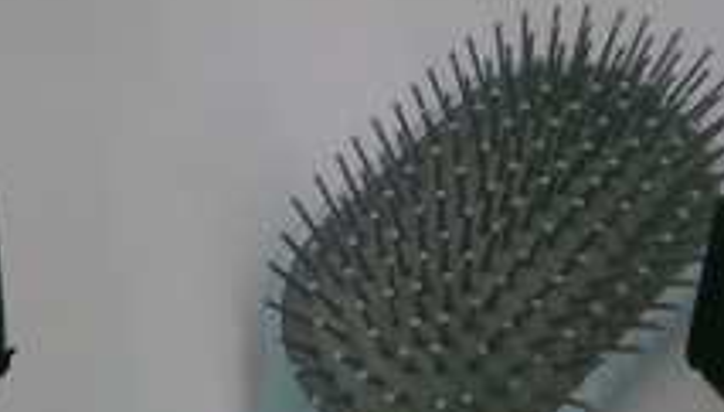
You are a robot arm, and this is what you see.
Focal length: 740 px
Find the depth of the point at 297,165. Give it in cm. Around 19.7 cm.
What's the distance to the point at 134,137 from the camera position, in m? Around 0.201 m.
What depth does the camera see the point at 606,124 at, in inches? Around 6.5 in.
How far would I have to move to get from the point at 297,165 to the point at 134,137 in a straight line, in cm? Around 4.7 cm.
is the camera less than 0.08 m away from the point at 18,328 No.
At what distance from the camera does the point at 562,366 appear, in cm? Around 15.0 cm.
